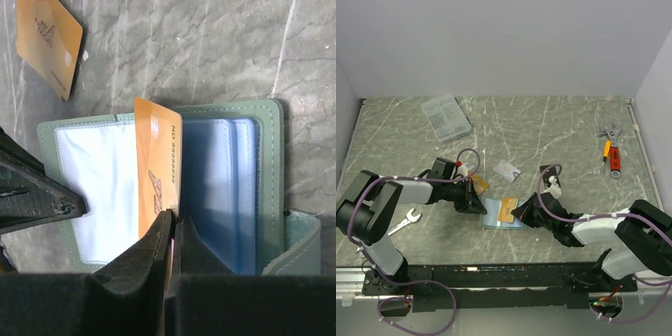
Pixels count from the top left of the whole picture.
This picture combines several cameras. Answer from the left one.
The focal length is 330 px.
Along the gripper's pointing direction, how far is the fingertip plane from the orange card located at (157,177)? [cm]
1.7 cm or so.
